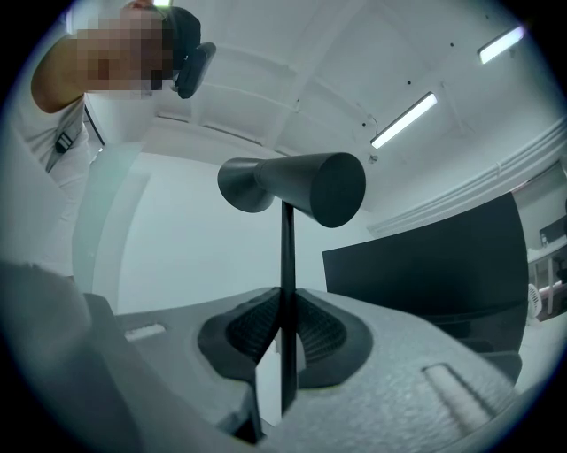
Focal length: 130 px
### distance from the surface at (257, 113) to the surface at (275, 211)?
1.78 metres

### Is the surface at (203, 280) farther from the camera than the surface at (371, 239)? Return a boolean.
False

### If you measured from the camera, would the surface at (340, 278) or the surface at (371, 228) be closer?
The surface at (340, 278)

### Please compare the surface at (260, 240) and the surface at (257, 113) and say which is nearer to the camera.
The surface at (260, 240)

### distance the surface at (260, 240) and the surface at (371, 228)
2.37 metres

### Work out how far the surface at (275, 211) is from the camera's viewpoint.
1.80 metres

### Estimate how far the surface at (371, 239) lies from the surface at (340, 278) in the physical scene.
2.63 metres

